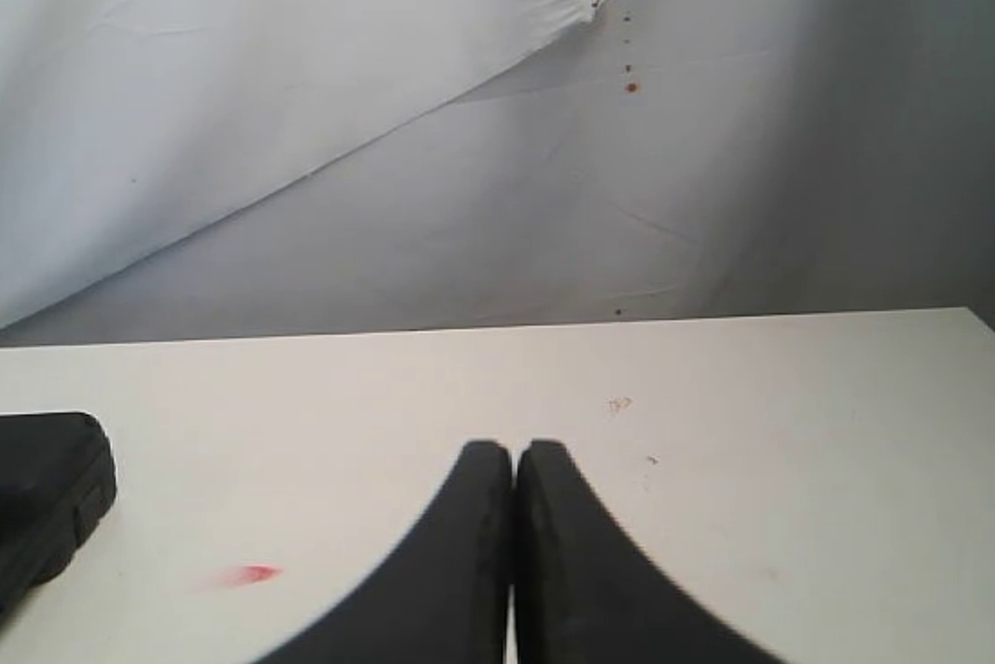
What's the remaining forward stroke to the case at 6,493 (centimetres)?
Roughly 28.5 centimetres.
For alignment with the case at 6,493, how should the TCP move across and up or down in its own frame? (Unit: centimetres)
It's 24.2 centimetres left and 17.0 centimetres down.
